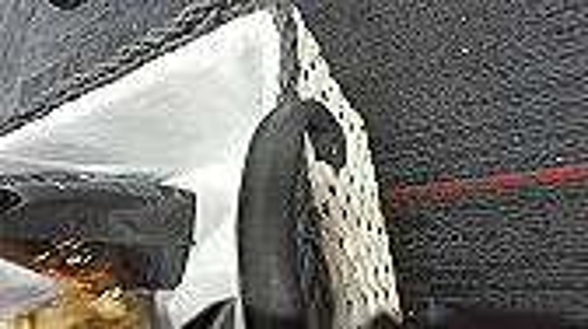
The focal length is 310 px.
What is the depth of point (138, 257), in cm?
26.8
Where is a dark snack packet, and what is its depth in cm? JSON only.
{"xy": [96, 229], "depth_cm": 21.7}
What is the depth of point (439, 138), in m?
0.257
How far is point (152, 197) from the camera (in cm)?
28.9
